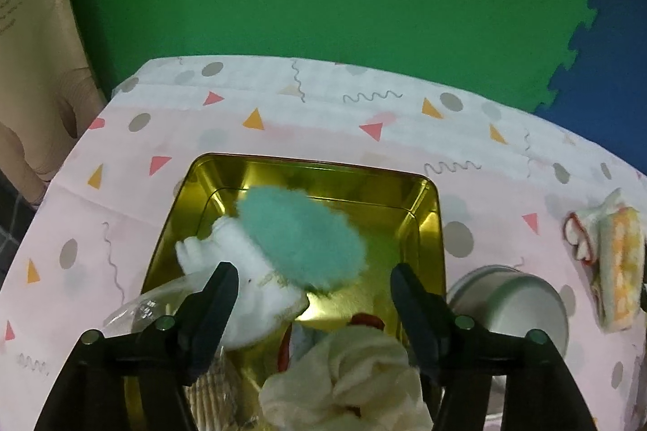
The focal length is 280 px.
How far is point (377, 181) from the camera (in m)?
0.190
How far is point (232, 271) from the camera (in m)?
0.107
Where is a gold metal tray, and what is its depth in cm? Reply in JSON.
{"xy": [392, 207], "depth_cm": 21.6}
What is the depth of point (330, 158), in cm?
25.0
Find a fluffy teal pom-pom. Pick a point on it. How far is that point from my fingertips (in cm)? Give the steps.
Where the fingertips would meet: at (313, 267), depth: about 13.1 cm
Fluffy teal pom-pom: at (311, 243), depth: about 16.5 cm
Forward = object depth - fingertip depth = 16.5 - 13.1 = 3.4 cm
Right of the fingertips: about -0.1 cm
Down from the fingertips: about -0.6 cm
Distance = sqrt(forward^2 + right^2 + down^2) = sqrt(3.4^2 + (-0.1)^2 + (-0.6)^2) = 3.5 cm
